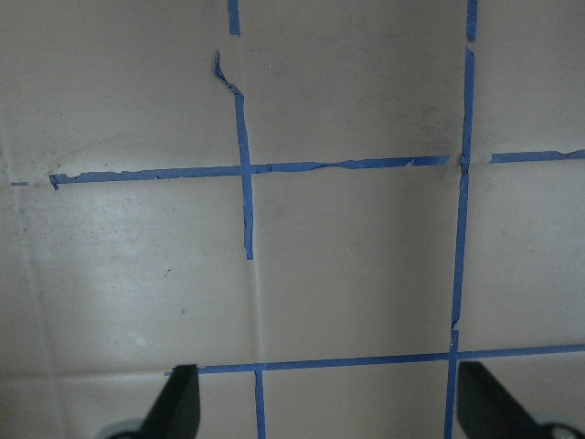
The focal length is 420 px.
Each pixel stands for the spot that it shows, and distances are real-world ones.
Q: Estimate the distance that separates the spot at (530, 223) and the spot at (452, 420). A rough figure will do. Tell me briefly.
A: Close to 267 mm.
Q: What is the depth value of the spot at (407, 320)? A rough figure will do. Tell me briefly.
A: Close to 499 mm.
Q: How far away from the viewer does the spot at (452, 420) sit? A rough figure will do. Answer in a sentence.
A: That's 536 mm.
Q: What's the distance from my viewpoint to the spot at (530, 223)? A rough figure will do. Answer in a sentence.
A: The spot at (530, 223) sits about 475 mm away.
